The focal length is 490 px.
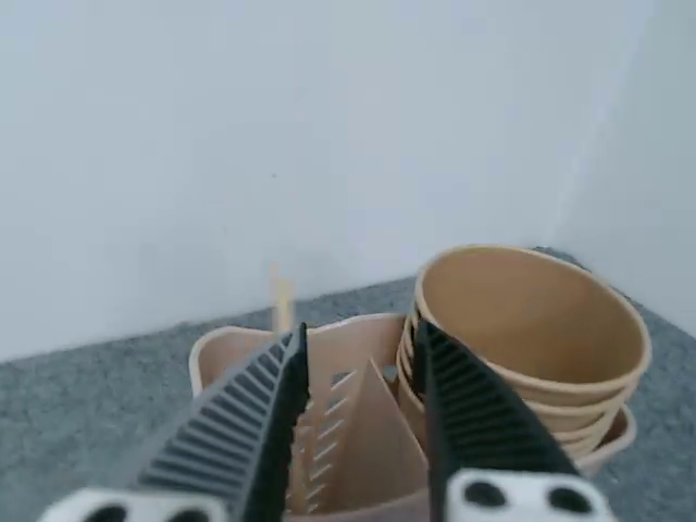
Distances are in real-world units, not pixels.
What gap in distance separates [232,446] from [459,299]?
12.8cm

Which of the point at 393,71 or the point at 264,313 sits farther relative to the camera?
the point at 264,313

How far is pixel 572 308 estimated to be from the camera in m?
0.179

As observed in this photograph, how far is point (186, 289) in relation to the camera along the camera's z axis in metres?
0.391

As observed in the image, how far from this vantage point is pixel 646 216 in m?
0.539

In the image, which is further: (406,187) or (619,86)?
(619,86)

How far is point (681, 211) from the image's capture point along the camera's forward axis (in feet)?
1.673

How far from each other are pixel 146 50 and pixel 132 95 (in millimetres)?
28

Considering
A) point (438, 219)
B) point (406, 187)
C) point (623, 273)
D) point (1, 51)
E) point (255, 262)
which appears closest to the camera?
point (1, 51)

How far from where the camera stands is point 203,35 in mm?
312

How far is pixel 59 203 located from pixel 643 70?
0.557 m

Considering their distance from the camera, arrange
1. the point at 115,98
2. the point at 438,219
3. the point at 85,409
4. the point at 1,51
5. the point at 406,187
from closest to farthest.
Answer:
1. the point at 1,51
2. the point at 115,98
3. the point at 85,409
4. the point at 406,187
5. the point at 438,219

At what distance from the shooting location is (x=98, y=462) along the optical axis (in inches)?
11.72

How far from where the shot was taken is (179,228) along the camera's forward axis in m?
0.363

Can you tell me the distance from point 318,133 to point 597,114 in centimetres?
36.8

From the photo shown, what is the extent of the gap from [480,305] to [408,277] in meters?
0.346

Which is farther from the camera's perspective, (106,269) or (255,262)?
(255,262)

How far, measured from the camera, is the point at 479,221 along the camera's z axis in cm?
56.3

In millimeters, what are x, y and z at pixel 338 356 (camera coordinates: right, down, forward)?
(-3, 40, 210)

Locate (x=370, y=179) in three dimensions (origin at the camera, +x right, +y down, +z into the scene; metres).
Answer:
(0.022, -0.074, 0.444)

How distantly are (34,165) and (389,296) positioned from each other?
33.4 cm

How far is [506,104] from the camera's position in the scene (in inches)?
19.41

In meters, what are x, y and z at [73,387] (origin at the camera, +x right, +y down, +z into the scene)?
(-0.189, 0.087, 0.342)
